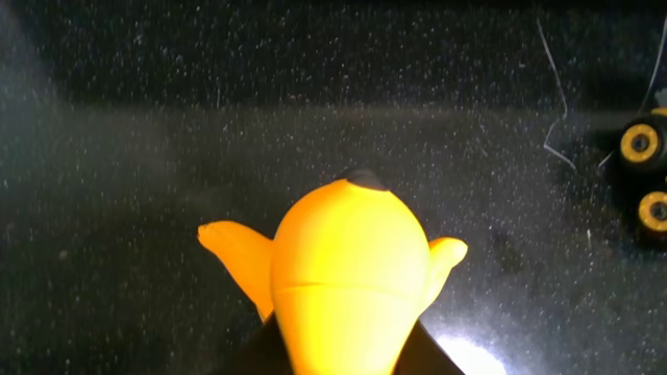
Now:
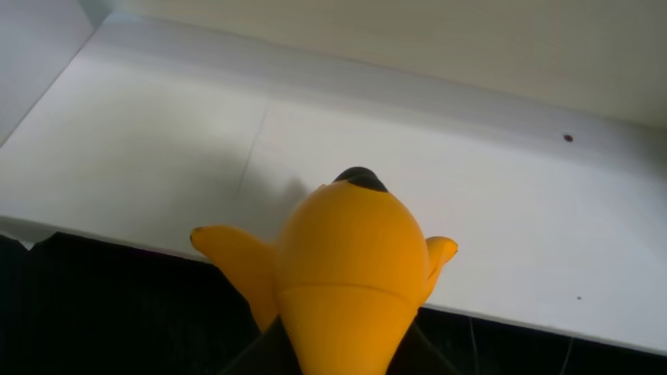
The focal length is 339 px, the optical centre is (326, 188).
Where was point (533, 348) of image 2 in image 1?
[614, 55]
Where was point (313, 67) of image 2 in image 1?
out of view
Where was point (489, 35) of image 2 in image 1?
out of view
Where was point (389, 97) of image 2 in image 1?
out of view
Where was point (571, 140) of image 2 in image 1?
out of view
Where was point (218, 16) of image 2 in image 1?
out of view
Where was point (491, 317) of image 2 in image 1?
out of view
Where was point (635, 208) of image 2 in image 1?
out of view
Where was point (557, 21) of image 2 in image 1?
out of view
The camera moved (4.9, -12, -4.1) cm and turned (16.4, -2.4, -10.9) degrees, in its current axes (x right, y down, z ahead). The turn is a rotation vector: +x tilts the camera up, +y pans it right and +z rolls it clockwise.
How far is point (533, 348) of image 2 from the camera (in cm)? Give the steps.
Match in image 1: (614, 55)
Lens distortion: small
Corrected for the turn = (614, 55) rotated by (-16.4, 2.4, 10.9) degrees = (636, 211)
Parallax in y = 211 - 348 = -137 px
Pixels from centre = 211 - 188 = 23 px
Depth = (focal length · move down - pixels from centre · move ahead) / parallax = (339 · (-12) - 23 · (-4.1)) / (-137) = (-4068 - (-94.3)) / (-137) = -3973.7 / (-137) = 29.0 cm
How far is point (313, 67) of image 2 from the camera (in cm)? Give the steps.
Match in image 1: out of view, so can't triangulate
Depth ≈ 29.2 cm
